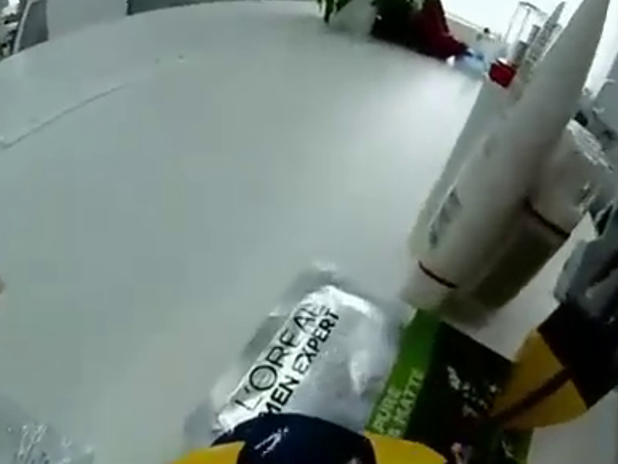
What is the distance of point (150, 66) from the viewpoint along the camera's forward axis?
0.391 meters

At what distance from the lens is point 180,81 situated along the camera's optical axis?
0.357 meters

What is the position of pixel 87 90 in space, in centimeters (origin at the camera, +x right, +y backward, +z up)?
(-26.2, -32.5, 18.4)

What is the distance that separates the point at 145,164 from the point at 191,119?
80mm

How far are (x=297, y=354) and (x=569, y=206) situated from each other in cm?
14.1

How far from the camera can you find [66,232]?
17.3cm

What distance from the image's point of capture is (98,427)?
0.103 m

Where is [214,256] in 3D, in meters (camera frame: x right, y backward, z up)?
(-0.052, -0.181, -0.012)

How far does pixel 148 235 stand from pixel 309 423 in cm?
13.5

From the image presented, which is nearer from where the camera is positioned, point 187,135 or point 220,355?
point 220,355

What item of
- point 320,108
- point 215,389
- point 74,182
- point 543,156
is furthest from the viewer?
point 320,108

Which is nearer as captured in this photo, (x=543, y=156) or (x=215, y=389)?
(x=543, y=156)

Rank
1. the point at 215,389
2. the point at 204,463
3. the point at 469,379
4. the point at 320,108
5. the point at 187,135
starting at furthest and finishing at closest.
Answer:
the point at 320,108, the point at 187,135, the point at 469,379, the point at 215,389, the point at 204,463

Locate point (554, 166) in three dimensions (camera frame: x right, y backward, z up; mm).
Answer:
(101, -112, 31)

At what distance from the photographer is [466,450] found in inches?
4.80

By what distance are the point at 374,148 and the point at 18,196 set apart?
0.304 meters

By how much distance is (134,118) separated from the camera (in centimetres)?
28.0

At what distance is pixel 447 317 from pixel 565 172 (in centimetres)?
10.2

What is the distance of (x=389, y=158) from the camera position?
298mm

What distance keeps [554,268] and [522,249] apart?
161mm

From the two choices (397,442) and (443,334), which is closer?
(397,442)

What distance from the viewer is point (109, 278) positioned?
157mm

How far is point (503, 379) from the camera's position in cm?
15.3
